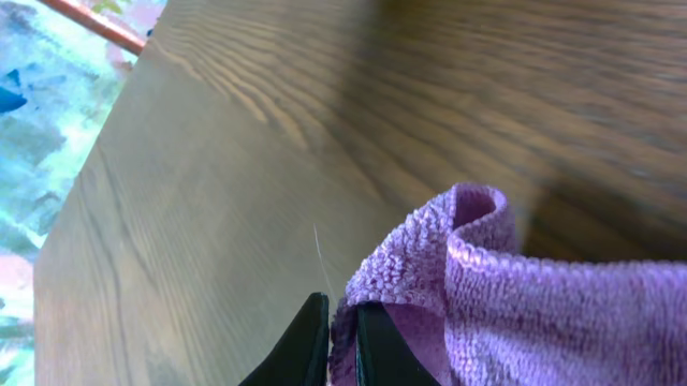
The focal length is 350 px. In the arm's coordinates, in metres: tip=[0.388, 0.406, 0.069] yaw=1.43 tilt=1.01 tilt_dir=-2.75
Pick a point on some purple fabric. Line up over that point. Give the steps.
Purple fabric: at (511, 320)
Spot straight below the gripper: (448, 324)
Error right in the image ≈ 0.037 m
Error up in the image ≈ -0.001 m
Image right, in the arm's axes = (cos(yaw), sin(yaw)) = (cos(1.43), sin(1.43)) = (0.140, 0.990)
Image up, in the arm's axes = (-sin(yaw), cos(yaw)) = (-0.990, 0.140)
Move = error right · image right + error up · image up = 0.037 · (0.140, 0.990) + (-0.001) · (-0.990, 0.140) = (0.006, 0.036) m
Target = tip + move = (0.388, 0.406) + (0.006, 0.036) = (0.394, 0.442) m
Length of the move = √(0.006² + 0.036²) = 0.036 m
Lined up already (within 0.02 m)? 0.036 ≥ 0.02, so no
